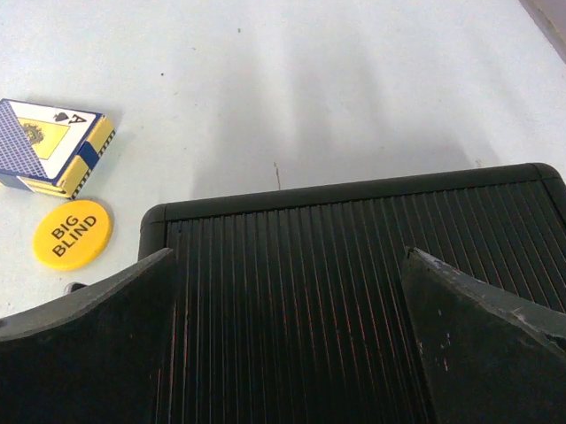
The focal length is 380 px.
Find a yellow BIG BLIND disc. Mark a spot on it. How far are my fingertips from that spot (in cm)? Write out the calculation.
Where the fingertips would meet: at (288, 257), depth ≈ 14.9 cm
Yellow BIG BLIND disc: at (74, 231), depth ≈ 25.0 cm
Ahead = object depth - fingertip depth = 25.0 - 14.9 = 10.1 cm
Right of the fingertips ≈ -14.2 cm
Down from the fingertips ≈ -0.5 cm
Total distance = √(ahead² + right² + down²) = √(10.1² + (-14.2)² + (-0.5)²) = 17.4 cm
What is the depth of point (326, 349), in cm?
14.5
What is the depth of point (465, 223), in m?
0.169
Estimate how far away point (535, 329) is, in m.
0.071
